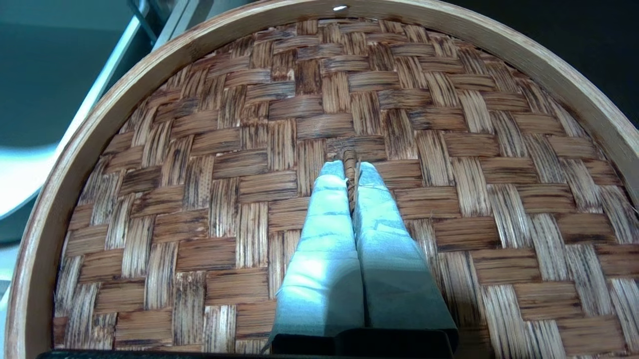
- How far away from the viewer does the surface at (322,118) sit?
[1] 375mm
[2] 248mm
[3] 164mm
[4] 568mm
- [3] 164mm
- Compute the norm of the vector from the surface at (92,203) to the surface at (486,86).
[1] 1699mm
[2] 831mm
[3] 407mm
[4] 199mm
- [4] 199mm
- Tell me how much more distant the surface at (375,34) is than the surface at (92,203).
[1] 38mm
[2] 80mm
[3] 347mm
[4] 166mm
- [1] 38mm
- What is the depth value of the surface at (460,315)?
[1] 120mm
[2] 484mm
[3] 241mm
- [1] 120mm
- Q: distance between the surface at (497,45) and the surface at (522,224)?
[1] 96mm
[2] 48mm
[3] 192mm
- [1] 96mm
